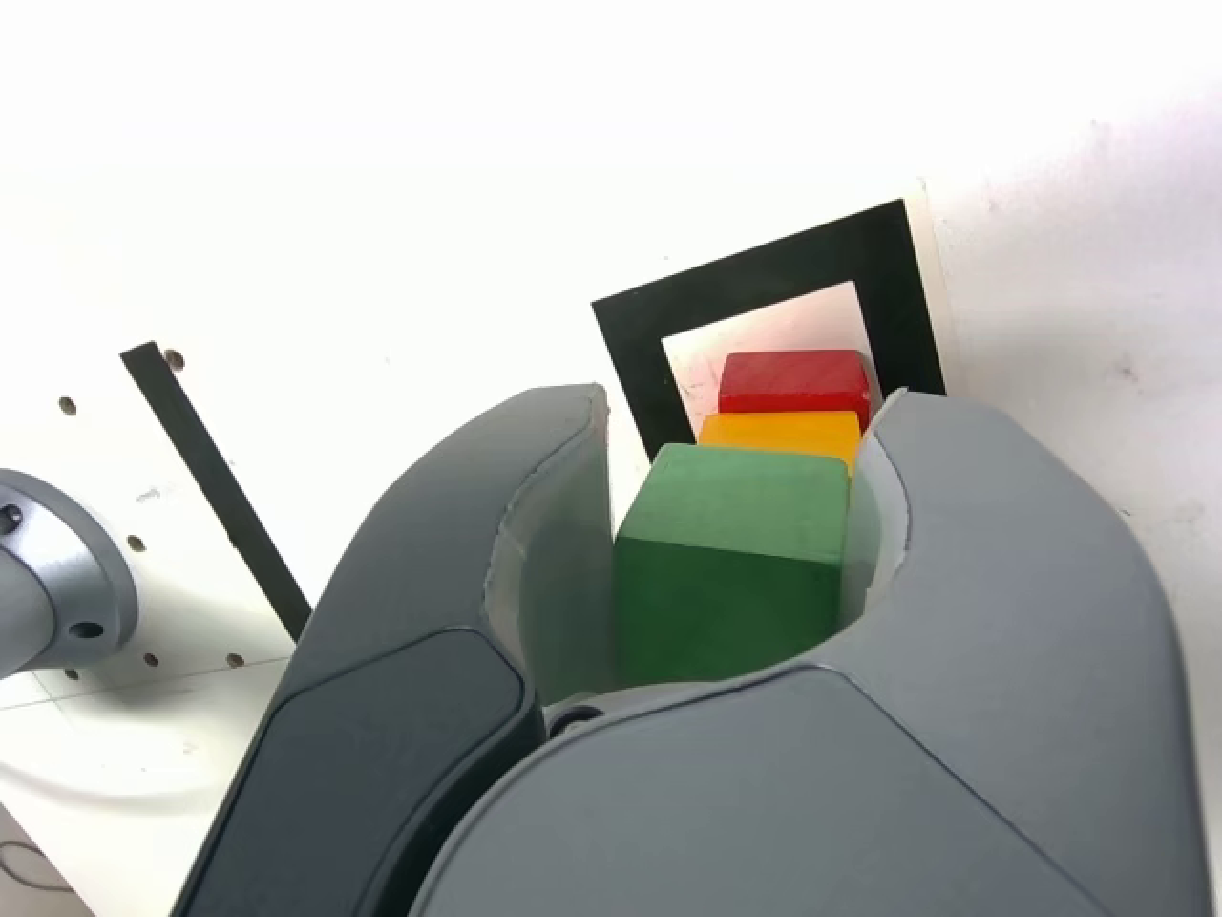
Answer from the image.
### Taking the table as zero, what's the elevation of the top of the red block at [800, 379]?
It reaches 4.0 centimetres.

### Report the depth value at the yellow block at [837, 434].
That's 18.4 centimetres.

